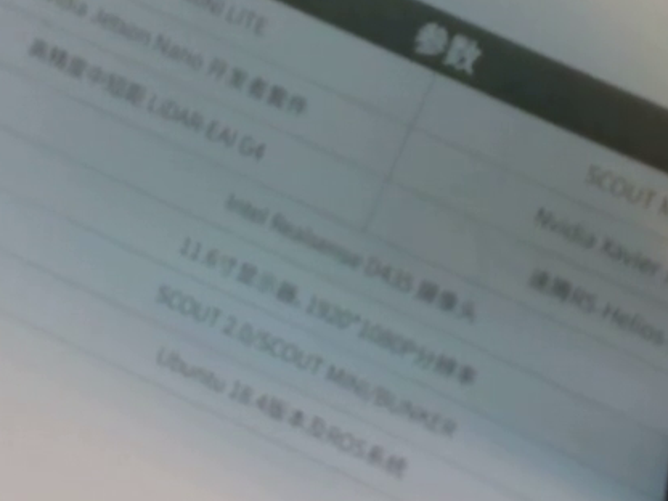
depth of the spot at pixel <169, 288>
(in millimetres) Use a full sentence. The camera's distance to the spot at pixel <169, 288> comes out to 131 mm.
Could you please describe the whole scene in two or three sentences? The photo is a blurry, tilted close-up of a printed or displayed table with a dark header band and pale rows divided by thin lines. The text mixes Chinese and English and appears to list technical specifications. Plain pale areas are visible at the top right and lower left.
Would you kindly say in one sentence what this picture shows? It shows a blurry, slanted view of a specification table with Chinese and English text beneath a dark header band.
In this photo, does the point at <251, 183> lie less than 230 mm from the point the shot was taken from? Reply YES or NO. YES.
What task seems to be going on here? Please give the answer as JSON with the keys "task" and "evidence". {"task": "unclear; the camera is simply viewing a table of specifications", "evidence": "only a blurry table of text is in view, with no gripper or object being handled"}
